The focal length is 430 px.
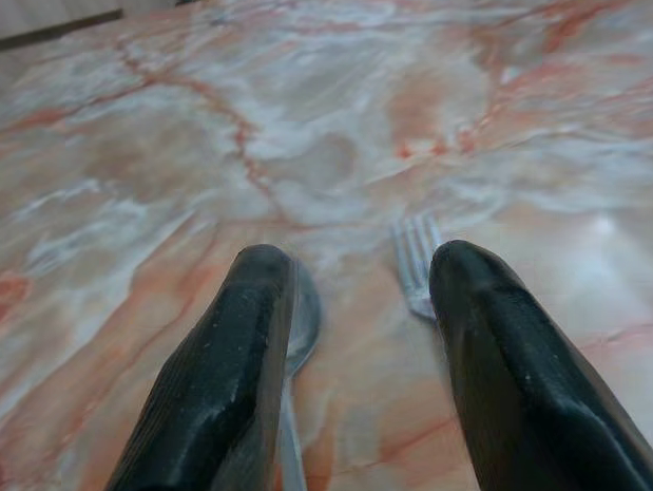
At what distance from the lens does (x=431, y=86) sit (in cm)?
34.0

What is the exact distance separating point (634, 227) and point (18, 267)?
34.6 cm

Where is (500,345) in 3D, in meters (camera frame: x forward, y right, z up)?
(0.065, 0.027, -0.015)

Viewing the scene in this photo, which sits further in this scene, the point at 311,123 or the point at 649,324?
the point at 311,123

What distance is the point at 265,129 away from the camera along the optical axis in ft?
1.115

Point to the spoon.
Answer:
[296, 338]

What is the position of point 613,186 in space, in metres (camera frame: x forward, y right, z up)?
(0.221, 0.151, 0.031)

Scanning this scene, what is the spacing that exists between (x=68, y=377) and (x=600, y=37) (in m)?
0.445

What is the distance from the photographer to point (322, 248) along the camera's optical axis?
0.229 meters

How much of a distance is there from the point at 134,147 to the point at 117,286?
0.169 metres

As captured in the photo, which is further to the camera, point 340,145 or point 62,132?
point 62,132

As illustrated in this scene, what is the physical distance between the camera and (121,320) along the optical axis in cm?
21.9

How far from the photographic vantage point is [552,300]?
179mm

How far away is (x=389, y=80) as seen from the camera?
0.361 m

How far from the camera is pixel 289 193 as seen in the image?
271 millimetres

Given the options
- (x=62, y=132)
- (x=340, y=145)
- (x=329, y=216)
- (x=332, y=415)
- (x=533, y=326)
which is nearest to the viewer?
(x=533, y=326)

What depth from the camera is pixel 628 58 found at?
31.4cm

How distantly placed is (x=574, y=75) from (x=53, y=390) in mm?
380
